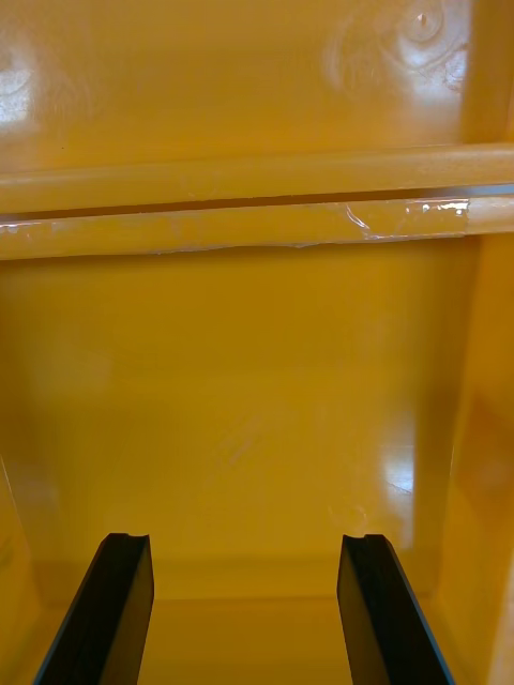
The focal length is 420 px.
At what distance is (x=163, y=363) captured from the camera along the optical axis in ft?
0.839

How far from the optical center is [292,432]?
27.1 cm

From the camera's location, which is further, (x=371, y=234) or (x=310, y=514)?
(x=310, y=514)

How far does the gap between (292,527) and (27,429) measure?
19.1 centimetres

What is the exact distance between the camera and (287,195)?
0.163 meters

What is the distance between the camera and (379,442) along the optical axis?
0.274 metres

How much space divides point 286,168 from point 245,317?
10.1 cm

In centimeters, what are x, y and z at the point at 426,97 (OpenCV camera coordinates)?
(8.9, -12.2, 20.9)

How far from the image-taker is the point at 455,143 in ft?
0.710

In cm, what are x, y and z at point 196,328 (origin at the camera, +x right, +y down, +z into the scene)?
(-3.0, -0.8, 24.8)

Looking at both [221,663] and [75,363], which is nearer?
[75,363]

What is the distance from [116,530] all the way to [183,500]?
0.184 feet

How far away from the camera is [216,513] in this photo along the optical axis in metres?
0.293

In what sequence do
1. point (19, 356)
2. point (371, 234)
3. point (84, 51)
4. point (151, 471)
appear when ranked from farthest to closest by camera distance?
point (151, 471), point (19, 356), point (84, 51), point (371, 234)

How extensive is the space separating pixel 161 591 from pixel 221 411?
161 mm

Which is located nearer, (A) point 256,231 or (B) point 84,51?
(A) point 256,231

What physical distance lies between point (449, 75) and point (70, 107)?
0.189 meters

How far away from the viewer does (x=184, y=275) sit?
23.8cm

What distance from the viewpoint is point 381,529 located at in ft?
0.977

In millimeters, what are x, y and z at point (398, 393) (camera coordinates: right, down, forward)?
(94, 32, 262)

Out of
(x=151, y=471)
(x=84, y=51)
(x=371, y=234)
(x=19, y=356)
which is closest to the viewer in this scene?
(x=371, y=234)

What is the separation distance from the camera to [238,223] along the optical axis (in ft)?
0.546

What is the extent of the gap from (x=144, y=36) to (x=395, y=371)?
0.734 feet
